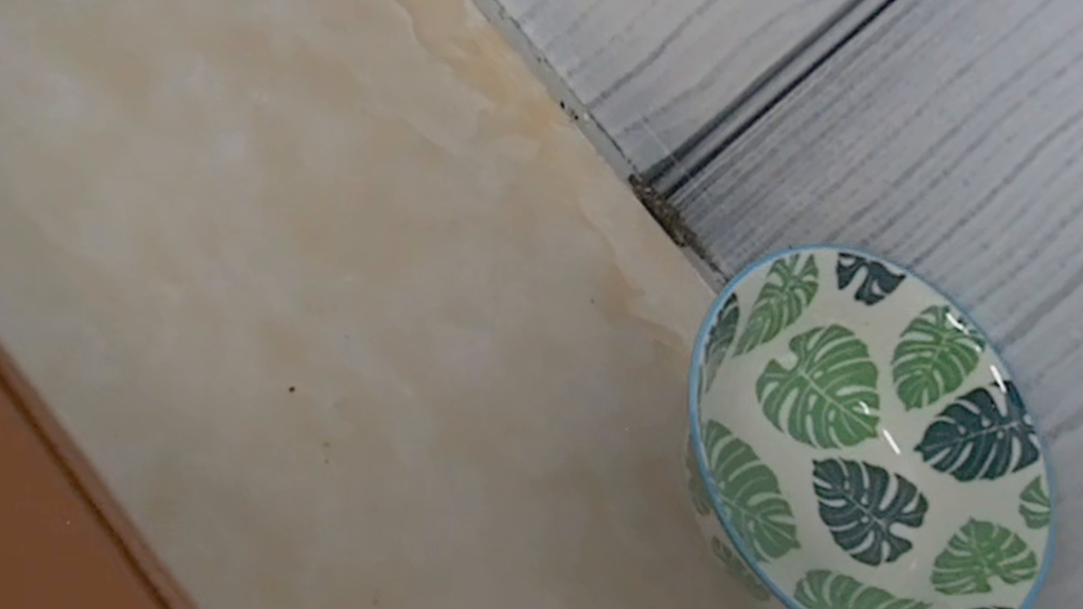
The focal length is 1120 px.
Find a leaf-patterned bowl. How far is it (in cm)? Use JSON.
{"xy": [869, 477], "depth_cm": 35.5}
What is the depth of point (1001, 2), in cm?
32.4
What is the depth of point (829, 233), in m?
0.366
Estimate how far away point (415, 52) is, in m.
0.390
